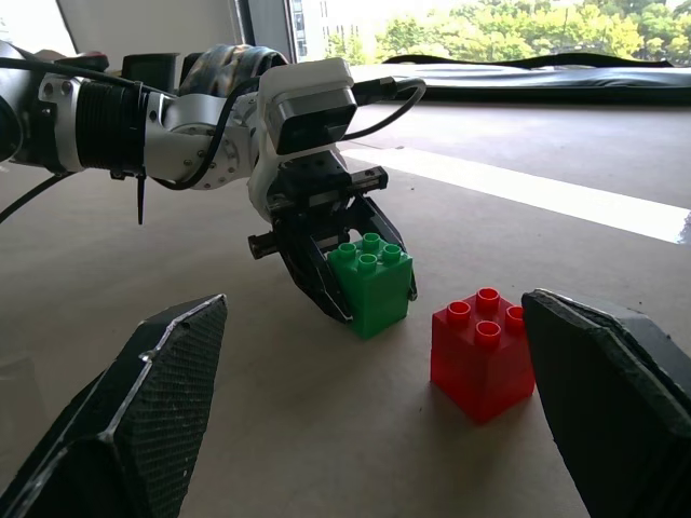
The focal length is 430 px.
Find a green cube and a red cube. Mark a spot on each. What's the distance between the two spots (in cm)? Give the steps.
Green cube: pixel (373, 270), depth ≈ 20.9 cm
Red cube: pixel (481, 366), depth ≈ 15.5 cm
Gap across the image ≈ 4.8 cm
Depth gap = 20.9 − 15.5 = 5.4 cm
Distance = √(gap across the image² + depth gap²) = √(4.8² + 5.4²) = 7.2 cm
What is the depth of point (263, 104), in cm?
22.1
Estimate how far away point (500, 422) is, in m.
0.164
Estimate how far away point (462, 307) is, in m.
0.171
